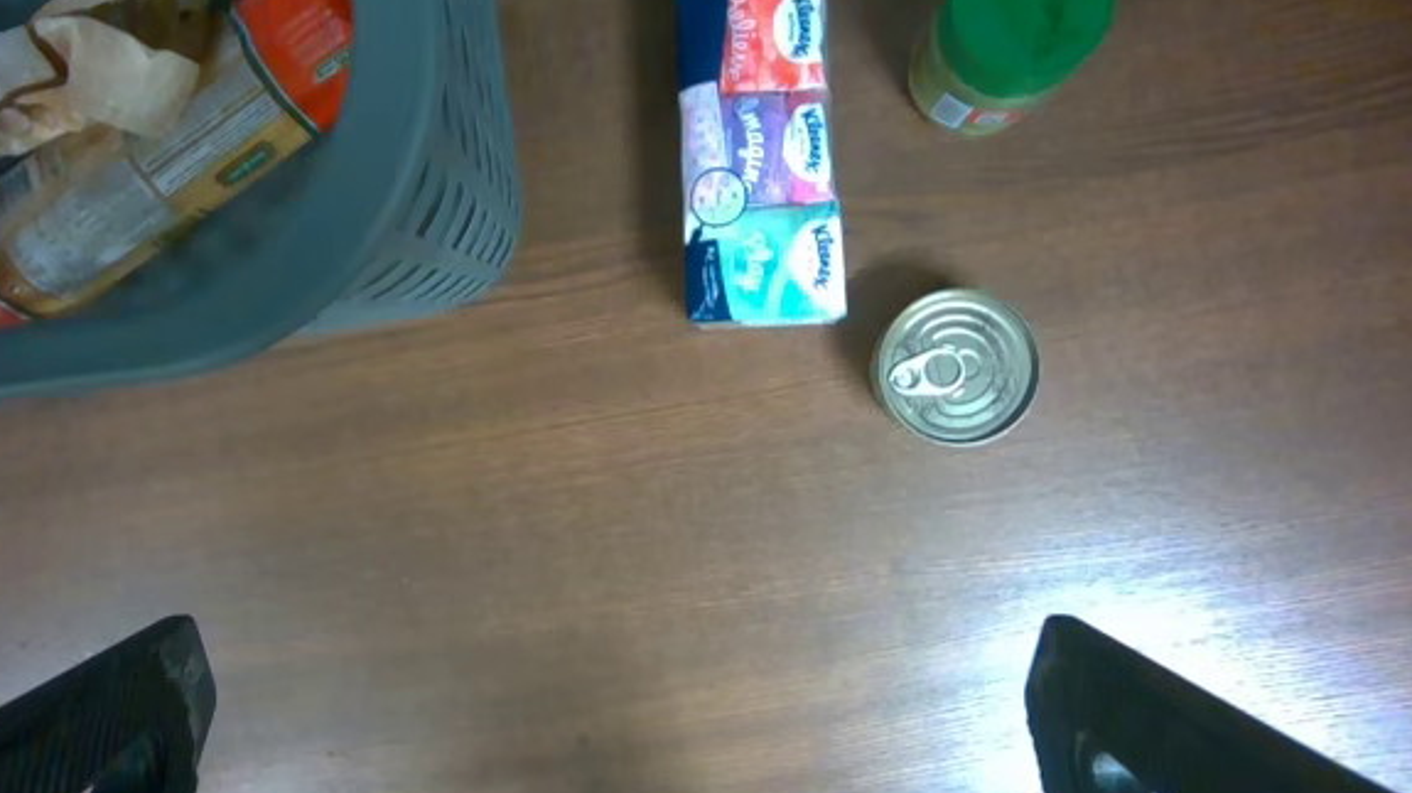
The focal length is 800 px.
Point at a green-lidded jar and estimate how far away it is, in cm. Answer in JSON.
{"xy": [1020, 25], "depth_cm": 33.4}
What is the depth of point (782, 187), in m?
0.369
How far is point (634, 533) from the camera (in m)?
0.434
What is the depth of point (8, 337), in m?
0.169
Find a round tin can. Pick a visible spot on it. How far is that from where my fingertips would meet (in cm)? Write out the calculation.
Where the fingertips would meet: pixel (622, 659), depth ≈ 9.5 cm
Round tin can: pixel (956, 367), depth ≈ 38.5 cm
Ahead = object depth - fingertip depth = 38.5 - 9.5 = 29.0 cm
Right of the fingertips ≈ 16.1 cm
Down from the fingertips ≈ -3.4 cm
Total distance = √(ahead² + right² + down²) = √(29.0² + 16.1² + (-3.4)²) = 33.3 cm
